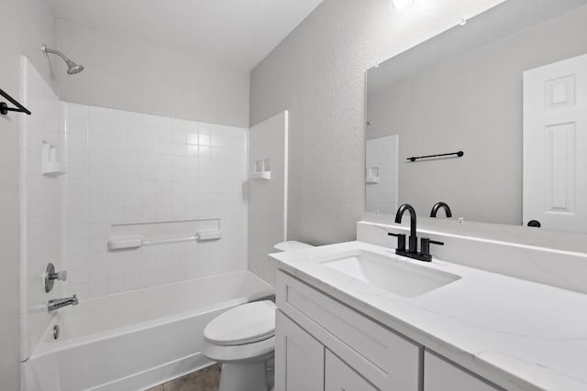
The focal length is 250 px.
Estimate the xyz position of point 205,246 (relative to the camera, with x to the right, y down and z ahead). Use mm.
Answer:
(-843, 494, 2398)

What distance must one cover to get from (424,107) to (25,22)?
6.64 feet

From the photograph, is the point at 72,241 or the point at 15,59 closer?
the point at 15,59

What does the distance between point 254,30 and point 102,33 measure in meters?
1.19

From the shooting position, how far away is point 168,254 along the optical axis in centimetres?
222

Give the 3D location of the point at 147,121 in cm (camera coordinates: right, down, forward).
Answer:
(-125, -64, 213)

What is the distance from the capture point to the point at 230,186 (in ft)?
8.32

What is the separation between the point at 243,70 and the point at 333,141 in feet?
5.19

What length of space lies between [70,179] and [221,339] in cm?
166

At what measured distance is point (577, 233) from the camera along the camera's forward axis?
716 millimetres

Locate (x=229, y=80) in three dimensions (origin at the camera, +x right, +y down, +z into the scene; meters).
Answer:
(-0.64, -1.16, 2.51)

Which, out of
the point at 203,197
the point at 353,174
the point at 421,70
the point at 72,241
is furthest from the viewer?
the point at 203,197

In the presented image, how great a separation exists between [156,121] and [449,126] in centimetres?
220

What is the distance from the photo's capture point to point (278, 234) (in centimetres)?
210

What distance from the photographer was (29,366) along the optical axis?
1.22 metres

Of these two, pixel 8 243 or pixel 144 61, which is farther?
pixel 144 61

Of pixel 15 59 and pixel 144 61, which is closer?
pixel 15 59

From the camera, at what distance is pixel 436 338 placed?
1.49ft

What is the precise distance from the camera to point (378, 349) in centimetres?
59

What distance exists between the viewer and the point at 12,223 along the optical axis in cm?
115

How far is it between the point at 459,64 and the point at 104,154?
7.80 ft

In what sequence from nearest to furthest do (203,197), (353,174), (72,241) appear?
(353,174)
(72,241)
(203,197)

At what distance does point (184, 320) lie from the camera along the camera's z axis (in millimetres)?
1644
